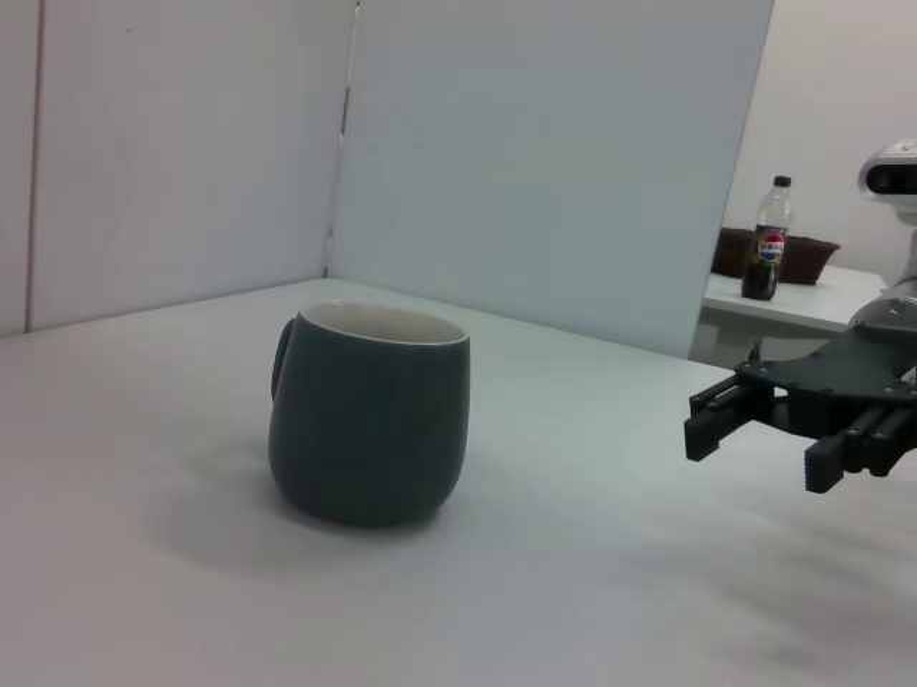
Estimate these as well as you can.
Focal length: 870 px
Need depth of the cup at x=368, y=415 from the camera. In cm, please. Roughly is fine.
38 centimeters
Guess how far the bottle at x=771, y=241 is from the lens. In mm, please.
1671 millimeters
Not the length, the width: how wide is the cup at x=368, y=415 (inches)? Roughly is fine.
4 inches
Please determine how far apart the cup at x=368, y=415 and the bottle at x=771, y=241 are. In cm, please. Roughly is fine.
147 centimeters
